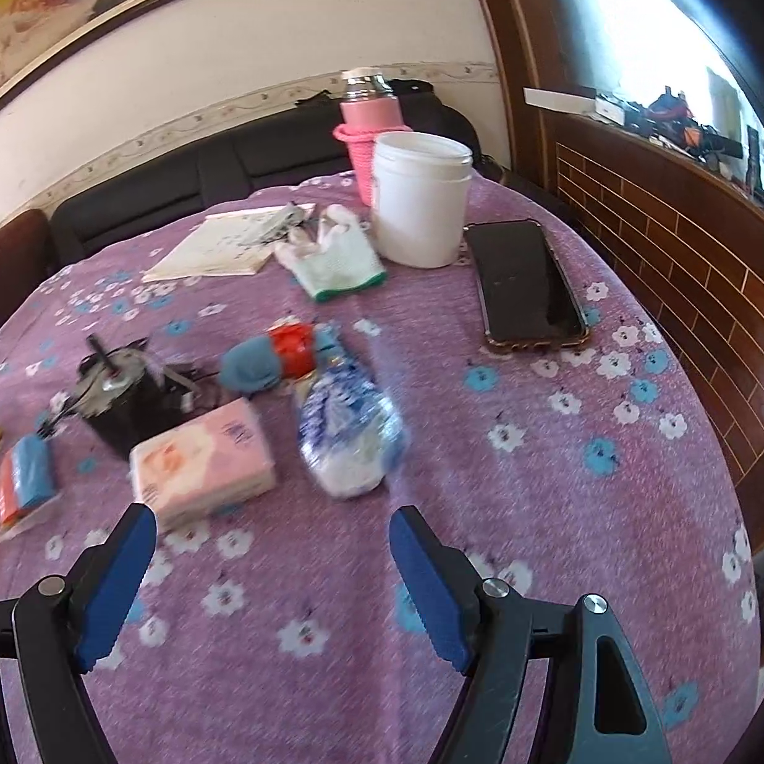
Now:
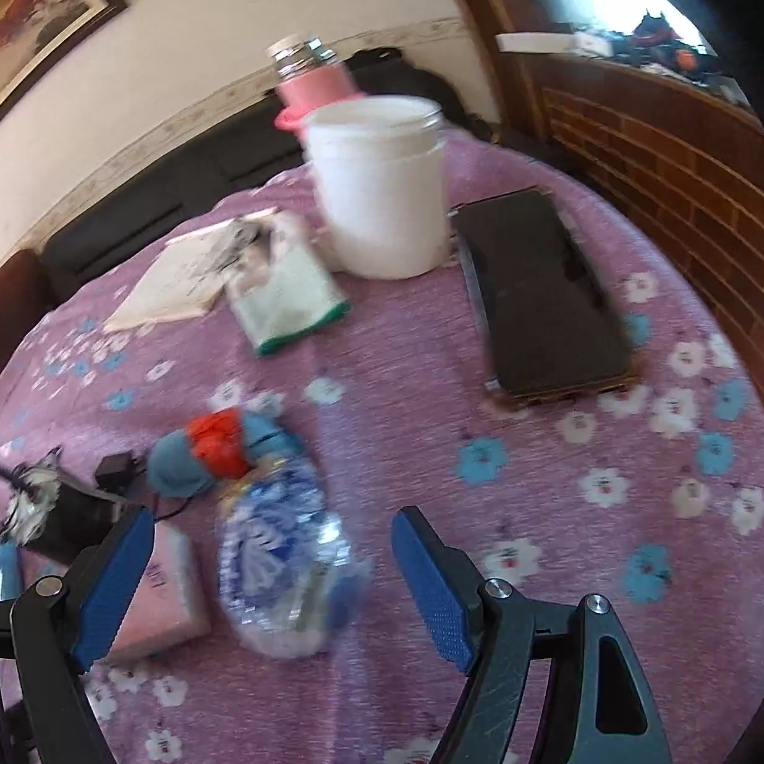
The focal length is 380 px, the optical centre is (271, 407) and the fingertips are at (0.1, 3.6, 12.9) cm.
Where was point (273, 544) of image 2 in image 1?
[350, 401]
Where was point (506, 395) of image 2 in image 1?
[497, 342]
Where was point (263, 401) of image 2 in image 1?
[325, 326]
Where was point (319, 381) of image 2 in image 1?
[364, 321]
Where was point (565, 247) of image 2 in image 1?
[549, 261]
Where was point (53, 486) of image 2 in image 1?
[137, 368]
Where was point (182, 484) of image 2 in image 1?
[252, 379]
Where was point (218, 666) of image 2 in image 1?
[284, 514]
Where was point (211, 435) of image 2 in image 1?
[292, 336]
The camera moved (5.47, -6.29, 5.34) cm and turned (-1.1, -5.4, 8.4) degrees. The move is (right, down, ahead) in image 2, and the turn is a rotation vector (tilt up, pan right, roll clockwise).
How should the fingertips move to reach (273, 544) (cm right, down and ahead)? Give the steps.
Same point in image 1: (350, 401)
Lens distortion: small
With the camera's turn undone = (350, 401) rotated by (1.1, 5.4, -8.4) degrees = (386, 379)
Parallax in y = 379 - 544 = -165 px
Pixels from centre = 379 - 407 = -28 px
Depth = (focal length * move down - pixels from centre * move ahead) / parallax = (380 * (-6.29) - (-28) * 5.34) / (-165) = (-2390.2 - (-149.52)) / (-165) = -2240.68 / (-165) = 13.6 cm
Right of the camera: about 0.1 cm
Down from the camera: about 5.1 cm
From the fingertips = (right, down, depth) - fingertips = (0.1, 5.1, 13.6) - (0.1, 3.6, 12.9) = (0.0, 1.5, 0.7) cm
Is that point where the fingertips would close? maybe
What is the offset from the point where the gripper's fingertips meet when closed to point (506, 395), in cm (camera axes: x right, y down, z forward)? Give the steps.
Same point in image 1: (497, 342)
Lens distortion: too large to triangulate
Depth: about 14.1 cm
Right of the camera: about 10.1 cm
Down from the camera: about -0.5 cm
From the fingertips = (right, down, depth) - fingertips = (10.1, -0.5, 14.1) - (0.1, 3.6, 12.9) = (10.0, -4.1, 1.2) cm
Is that point where the fingertips would close? no
